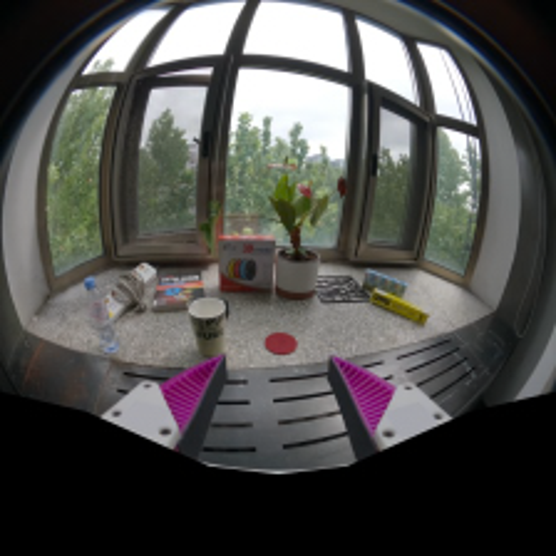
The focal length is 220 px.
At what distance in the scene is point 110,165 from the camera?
68.8cm

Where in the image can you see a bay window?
(274,137)

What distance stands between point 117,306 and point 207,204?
1.883 feet

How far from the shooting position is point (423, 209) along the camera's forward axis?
1.104 meters

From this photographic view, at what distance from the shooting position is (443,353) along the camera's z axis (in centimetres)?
52.8

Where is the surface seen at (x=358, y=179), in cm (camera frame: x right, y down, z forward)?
(42.7, -51.7, 101.8)

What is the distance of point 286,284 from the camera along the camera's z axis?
79.2cm

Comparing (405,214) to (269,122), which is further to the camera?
(405,214)

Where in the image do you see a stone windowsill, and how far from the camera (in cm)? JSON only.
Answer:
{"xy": [323, 318], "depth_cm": 71.0}

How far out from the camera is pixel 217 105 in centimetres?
72.0

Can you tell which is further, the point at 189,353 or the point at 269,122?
the point at 269,122

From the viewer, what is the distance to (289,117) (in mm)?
872

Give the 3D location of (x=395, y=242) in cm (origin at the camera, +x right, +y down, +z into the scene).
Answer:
(76.5, -22.9, 125.5)

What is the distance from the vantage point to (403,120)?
0.888 m

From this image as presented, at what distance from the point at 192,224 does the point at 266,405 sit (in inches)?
35.33

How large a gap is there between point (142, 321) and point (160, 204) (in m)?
0.619

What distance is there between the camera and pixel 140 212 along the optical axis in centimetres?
91.3

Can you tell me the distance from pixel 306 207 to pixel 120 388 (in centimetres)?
84.0

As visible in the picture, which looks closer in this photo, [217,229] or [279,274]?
[279,274]
